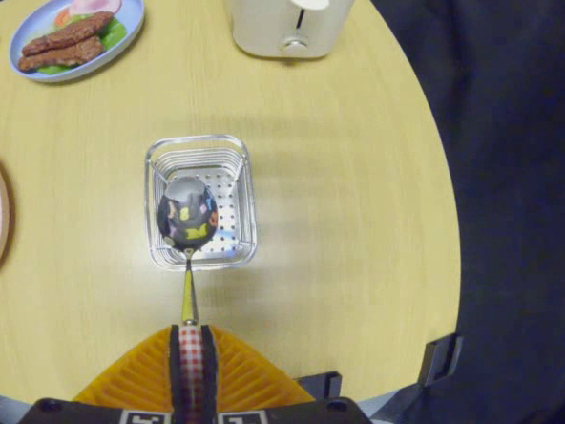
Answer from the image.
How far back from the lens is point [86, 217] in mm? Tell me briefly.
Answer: Maybe 277 millimetres.
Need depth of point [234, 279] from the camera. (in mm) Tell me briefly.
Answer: Roughly 300 millimetres from the viewpoint.
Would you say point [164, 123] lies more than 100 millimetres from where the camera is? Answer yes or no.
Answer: Yes.
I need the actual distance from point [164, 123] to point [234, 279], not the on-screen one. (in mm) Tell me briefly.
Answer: Just about 206 millimetres.
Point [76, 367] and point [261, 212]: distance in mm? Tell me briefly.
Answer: Somewhere around 296 millimetres.
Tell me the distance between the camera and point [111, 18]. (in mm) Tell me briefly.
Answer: Somewhere near 278 millimetres.
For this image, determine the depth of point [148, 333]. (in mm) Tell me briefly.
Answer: Approximately 278 millimetres.
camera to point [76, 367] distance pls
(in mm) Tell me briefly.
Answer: Around 250 millimetres.
